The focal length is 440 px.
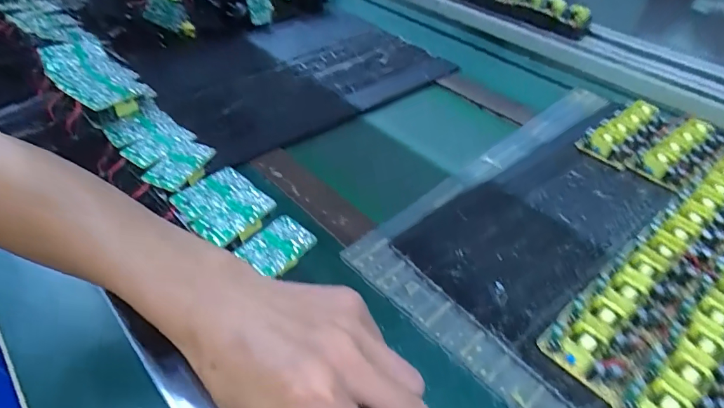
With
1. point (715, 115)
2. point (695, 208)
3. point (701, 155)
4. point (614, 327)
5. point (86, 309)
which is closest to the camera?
point (614, 327)

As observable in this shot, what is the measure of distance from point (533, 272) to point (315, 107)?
1.580ft

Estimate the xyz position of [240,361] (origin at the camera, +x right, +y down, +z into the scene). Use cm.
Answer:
(-6.0, 7.7, 21.7)

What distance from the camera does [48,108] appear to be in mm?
465

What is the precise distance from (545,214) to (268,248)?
323mm

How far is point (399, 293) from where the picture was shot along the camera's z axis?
41.2 centimetres

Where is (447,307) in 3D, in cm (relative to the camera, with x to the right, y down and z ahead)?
(7.8, 9.5, 40.5)

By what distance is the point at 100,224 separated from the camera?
0.888ft

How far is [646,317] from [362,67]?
0.58m

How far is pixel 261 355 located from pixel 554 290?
12.10 inches

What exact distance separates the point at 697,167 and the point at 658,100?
0.23m

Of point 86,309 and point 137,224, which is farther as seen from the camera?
point 86,309

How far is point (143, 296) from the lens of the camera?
0.25 meters

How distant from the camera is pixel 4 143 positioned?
0.30 metres

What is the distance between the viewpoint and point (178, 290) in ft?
0.81

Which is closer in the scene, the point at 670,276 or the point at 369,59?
the point at 670,276

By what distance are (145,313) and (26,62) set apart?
0.45 metres

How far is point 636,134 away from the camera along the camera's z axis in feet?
1.92

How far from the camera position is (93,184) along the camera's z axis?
304 mm

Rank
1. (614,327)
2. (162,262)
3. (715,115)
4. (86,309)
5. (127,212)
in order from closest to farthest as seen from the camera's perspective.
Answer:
(162,262) → (127,212) → (614,327) → (86,309) → (715,115)

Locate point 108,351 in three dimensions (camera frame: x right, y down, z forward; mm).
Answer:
(-231, 135, 402)

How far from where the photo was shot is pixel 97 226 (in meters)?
0.27
